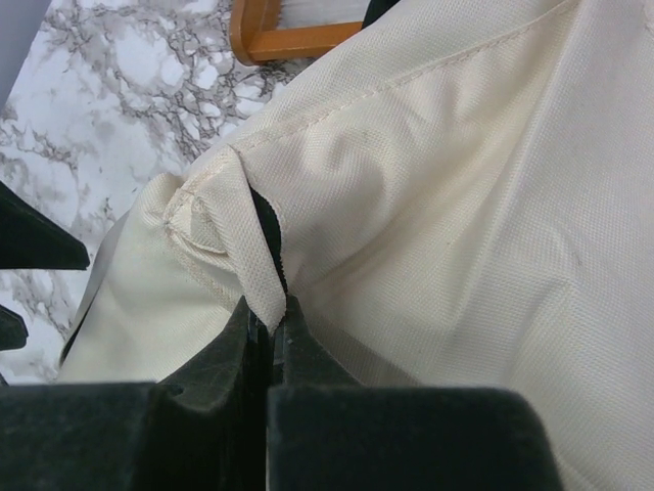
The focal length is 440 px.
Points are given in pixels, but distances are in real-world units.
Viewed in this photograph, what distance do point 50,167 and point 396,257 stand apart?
1.392ft

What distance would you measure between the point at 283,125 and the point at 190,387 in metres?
0.10

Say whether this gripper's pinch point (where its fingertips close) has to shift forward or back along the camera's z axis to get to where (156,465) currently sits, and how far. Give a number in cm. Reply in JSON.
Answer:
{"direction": "back", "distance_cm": 11.2}

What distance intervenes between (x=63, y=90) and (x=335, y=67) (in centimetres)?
43.0

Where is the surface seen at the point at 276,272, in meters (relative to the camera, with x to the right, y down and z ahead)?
(-0.015, 0.008, 0.125)

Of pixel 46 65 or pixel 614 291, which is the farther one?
pixel 46 65

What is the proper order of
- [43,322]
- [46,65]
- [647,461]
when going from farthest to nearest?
[46,65] → [43,322] → [647,461]

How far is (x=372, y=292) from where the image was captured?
0.566 ft

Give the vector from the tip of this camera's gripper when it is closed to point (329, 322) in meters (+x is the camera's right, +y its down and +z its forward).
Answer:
(0.018, 0.010, 0.024)

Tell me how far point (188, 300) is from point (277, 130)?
0.223 feet

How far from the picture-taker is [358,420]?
3.2cm

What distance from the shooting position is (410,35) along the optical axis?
0.500 ft

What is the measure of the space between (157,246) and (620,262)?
6.48 inches

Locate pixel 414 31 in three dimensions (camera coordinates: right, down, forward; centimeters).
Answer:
(2.9, -7.2, 15.2)

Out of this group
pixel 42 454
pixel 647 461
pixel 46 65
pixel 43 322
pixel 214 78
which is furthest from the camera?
pixel 46 65

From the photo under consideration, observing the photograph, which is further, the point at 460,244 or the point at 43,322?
the point at 43,322

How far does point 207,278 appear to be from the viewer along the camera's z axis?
145 millimetres

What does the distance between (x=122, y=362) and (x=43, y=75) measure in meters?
0.44

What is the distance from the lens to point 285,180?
0.14 metres

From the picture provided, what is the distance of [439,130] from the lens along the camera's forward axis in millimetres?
161

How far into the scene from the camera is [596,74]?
17.4cm

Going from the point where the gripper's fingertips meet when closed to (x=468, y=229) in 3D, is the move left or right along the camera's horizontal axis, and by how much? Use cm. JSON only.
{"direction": "right", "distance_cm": 7.1}

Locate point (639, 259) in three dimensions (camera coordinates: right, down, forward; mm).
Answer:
(112, 5, 168)

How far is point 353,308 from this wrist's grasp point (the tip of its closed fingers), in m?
0.04

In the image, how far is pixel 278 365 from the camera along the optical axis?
88 mm

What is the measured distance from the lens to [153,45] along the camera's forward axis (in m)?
0.40
